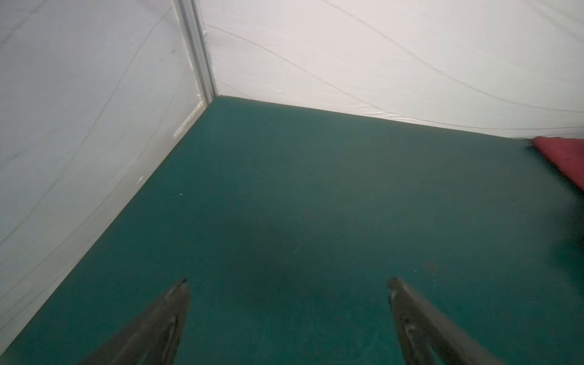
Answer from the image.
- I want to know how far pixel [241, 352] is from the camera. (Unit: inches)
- 7.4 in from the camera.
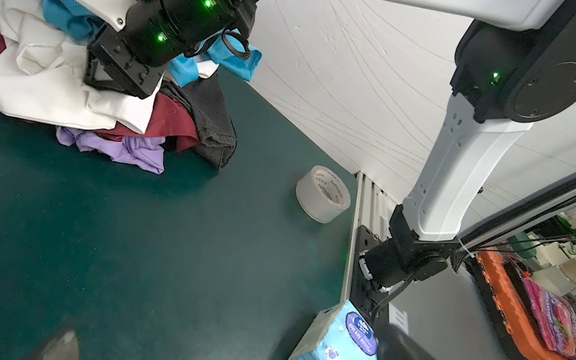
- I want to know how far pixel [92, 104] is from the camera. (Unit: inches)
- 11.6 in from the camera.
